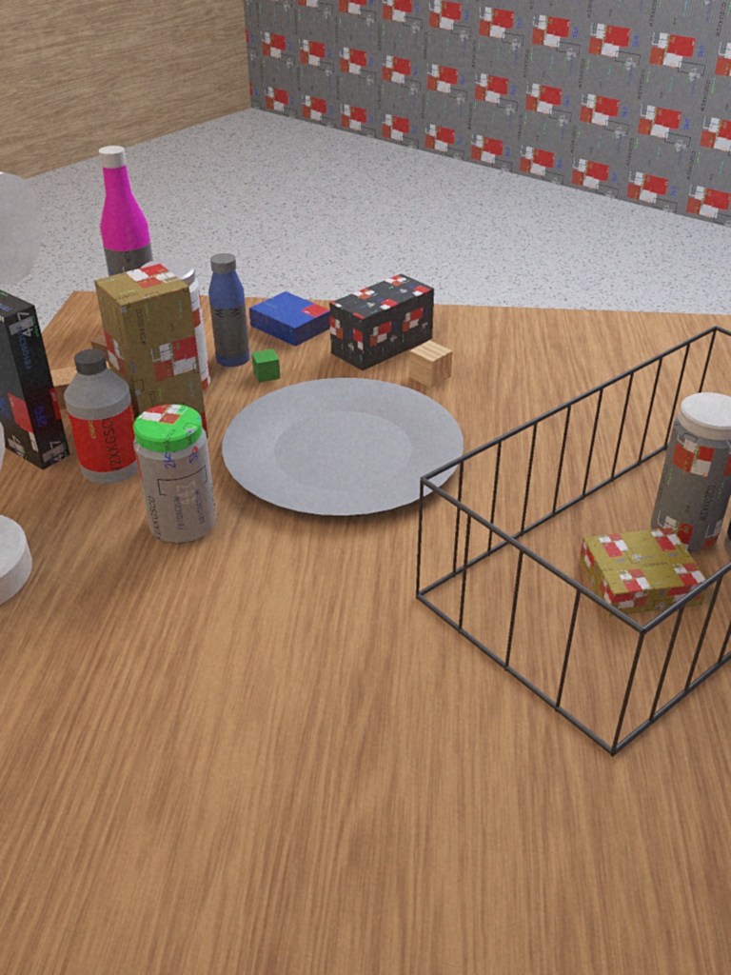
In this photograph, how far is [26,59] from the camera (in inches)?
138.35

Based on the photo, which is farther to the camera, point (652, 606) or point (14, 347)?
point (14, 347)

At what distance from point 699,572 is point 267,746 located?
40.6 centimetres

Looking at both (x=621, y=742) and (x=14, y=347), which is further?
(x=14, y=347)

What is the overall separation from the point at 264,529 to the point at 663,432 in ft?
1.534

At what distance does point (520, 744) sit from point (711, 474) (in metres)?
0.304

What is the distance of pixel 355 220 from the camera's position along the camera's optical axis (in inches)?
131.73

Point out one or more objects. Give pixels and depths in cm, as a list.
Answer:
- block (430,364): 111.9 cm
- bottle (101,420): 94.0 cm

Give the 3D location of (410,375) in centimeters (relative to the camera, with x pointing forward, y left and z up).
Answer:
(115.4, -5.6, 13.7)

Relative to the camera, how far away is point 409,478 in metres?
0.976

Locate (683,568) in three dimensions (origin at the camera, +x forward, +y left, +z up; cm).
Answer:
(83.7, -28.4, -7.2)

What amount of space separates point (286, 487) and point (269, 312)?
1.177 ft

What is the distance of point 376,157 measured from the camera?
3.889 meters

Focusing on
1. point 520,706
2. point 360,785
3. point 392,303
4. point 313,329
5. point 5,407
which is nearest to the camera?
point 360,785

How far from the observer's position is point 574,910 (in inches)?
24.25

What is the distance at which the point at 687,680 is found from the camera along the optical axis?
2.451 ft

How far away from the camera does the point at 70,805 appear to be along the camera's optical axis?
680 mm

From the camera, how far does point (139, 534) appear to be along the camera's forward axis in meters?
0.921
